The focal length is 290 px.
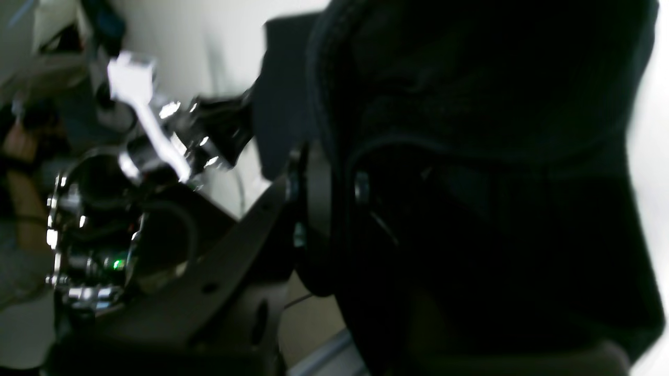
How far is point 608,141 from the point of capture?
0.400 ft

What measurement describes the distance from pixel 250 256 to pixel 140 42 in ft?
2.388

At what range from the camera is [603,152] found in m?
0.124

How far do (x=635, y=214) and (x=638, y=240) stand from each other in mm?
11

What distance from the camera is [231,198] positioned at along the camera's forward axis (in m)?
0.423

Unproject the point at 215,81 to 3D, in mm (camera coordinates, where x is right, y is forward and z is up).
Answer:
(-163, 389, 145)

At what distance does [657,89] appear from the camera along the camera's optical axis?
118 mm

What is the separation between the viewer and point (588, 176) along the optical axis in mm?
129

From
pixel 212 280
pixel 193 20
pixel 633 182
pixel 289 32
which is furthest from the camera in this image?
pixel 193 20

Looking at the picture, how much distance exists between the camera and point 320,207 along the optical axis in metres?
0.091

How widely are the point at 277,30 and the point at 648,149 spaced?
25.2 centimetres

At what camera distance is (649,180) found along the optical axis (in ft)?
0.407

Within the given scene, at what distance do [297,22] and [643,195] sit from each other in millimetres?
250

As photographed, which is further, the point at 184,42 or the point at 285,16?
the point at 184,42

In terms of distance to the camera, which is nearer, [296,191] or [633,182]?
[296,191]

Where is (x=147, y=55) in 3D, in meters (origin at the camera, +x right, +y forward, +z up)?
(-0.382, 0.578, 0.270)

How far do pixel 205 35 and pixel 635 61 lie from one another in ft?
1.424

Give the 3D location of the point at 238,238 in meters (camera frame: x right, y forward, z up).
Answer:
(-0.024, 0.073, -0.013)

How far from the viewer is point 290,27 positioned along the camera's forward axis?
242mm

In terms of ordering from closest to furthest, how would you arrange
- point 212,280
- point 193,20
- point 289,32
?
point 212,280
point 289,32
point 193,20

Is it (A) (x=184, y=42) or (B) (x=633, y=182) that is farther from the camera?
(A) (x=184, y=42)

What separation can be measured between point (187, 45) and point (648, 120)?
0.509m

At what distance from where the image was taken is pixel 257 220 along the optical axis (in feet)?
0.261
